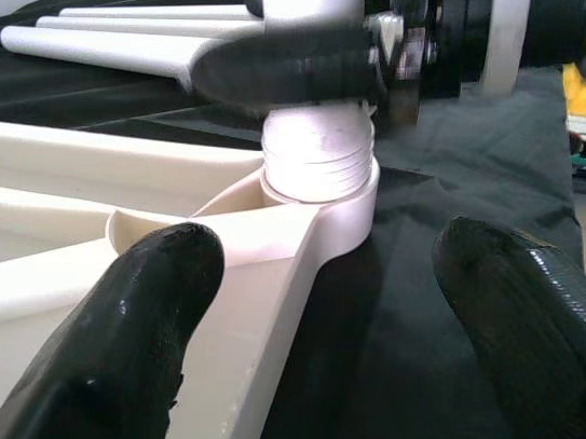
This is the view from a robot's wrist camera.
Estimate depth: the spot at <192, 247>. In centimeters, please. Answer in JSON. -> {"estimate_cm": 8.5}
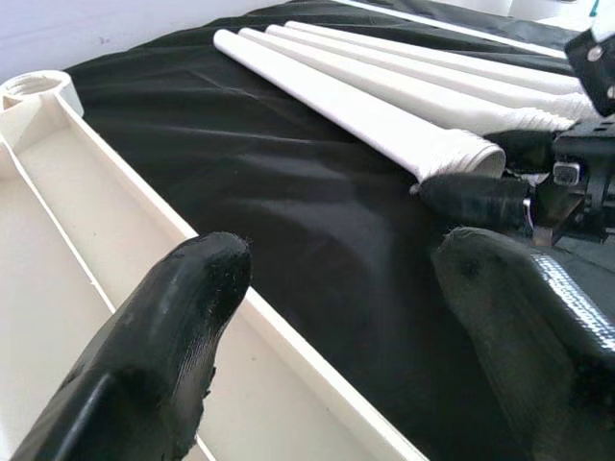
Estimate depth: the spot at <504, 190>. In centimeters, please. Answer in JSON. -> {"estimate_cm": 21.2}
